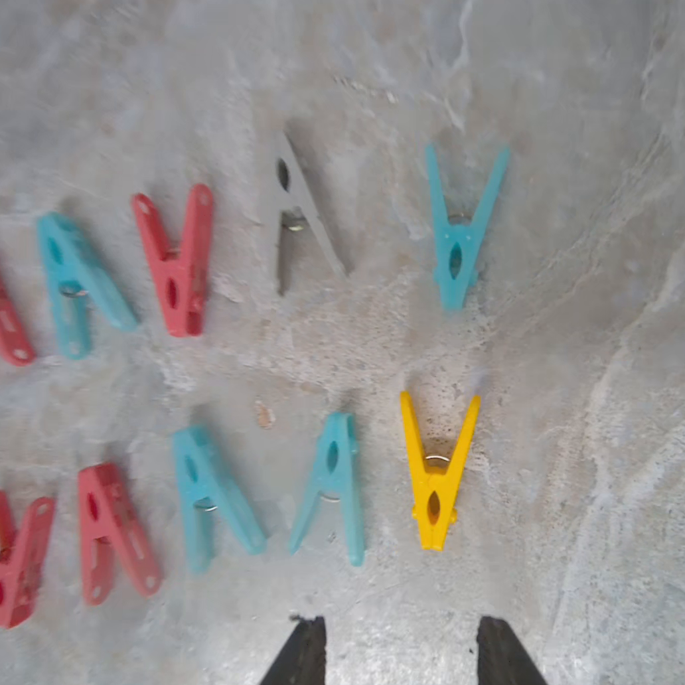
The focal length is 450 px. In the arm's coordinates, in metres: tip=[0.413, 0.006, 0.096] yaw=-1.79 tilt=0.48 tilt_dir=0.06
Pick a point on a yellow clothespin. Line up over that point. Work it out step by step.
Yellow clothespin: at (435, 472)
Where the gripper would land: (431, 528)
Error right in the image ≈ 0.001 m
Error up in the image ≈ 0.019 m
Image right, in the arm's axes = (cos(yaw), sin(yaw)) = (cos(-1.79), sin(-1.79)) = (-0.217, -0.976)
Image up, in the arm's axes = (-sin(yaw), cos(yaw)) = (0.976, -0.217)
Move = error right × image right + error up × image up = 0.001 × (-0.217, -0.976) + 0.019 × (0.976, -0.217) = (0.018, -0.005) m
New position = tip + move = (0.413, 0.006) + (0.018, -0.005) = (0.431, 0.001) m
Distance to move = √(0.018² + (-0.005)²) = 0.019 m
Lined up before the move (within 0.02 m)? 0.019 < 0.02, so yes
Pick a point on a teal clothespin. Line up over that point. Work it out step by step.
Teal clothespin: at (460, 229)
Where the gripper would land: (431, 528)
Error right in the image ≈ 0.010 m
Error up in the image ≈ 0.101 m
Image right, in the arm's axes = (cos(yaw), sin(yaw)) = (cos(-1.79), sin(-1.79)) = (-0.217, -0.976)
Image up, in the arm's axes = (-sin(yaw), cos(yaw)) = (0.976, -0.217)
Move = error right × image right + error up × image up = 0.010 × (-0.217, -0.976) + 0.101 × (0.976, -0.217) = (0.096, -0.032) m
New position = tip + move = (0.413, 0.006) + (0.096, -0.032) = (0.509, -0.026) m
Distance to move = √(0.096² + (-0.032)²) = 0.101 m
Lined up before the move (within 0.02 m)? 0.101 ≥ 0.02, so no
